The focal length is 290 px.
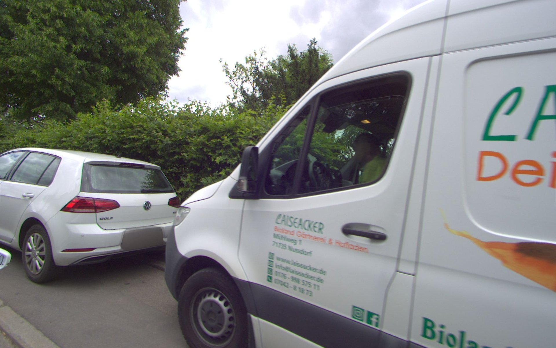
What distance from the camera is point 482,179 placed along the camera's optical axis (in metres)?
1.32

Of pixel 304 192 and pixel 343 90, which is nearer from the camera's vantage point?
pixel 343 90

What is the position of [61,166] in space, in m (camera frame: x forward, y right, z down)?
(3.35, -2.55, -0.17)

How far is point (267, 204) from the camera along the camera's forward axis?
6.35 feet

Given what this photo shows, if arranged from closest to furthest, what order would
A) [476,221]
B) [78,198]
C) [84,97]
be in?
[476,221]
[78,198]
[84,97]

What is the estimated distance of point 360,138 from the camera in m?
1.99

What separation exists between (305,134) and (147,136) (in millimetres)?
4308

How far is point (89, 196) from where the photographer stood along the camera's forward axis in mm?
3146

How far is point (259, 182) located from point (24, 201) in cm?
312

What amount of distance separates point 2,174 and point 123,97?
12.4 meters

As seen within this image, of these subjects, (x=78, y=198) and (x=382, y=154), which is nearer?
(x=382, y=154)

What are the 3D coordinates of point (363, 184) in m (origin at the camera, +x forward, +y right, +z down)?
(1.66, 0.49, 0.02)

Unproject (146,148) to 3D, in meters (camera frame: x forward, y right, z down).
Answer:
(5.37, -2.50, -0.60)

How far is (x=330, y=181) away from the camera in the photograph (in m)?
1.73

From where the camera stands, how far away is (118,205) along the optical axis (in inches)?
126

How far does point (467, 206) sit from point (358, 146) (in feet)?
3.11

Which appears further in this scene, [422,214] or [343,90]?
[343,90]

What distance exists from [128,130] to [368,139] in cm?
499

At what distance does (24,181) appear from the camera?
3625 millimetres

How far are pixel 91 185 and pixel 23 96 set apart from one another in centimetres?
1496

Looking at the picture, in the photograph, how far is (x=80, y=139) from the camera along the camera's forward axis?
248 inches

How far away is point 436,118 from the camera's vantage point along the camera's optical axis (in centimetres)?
134

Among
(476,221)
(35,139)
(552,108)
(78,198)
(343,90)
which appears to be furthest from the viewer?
(35,139)
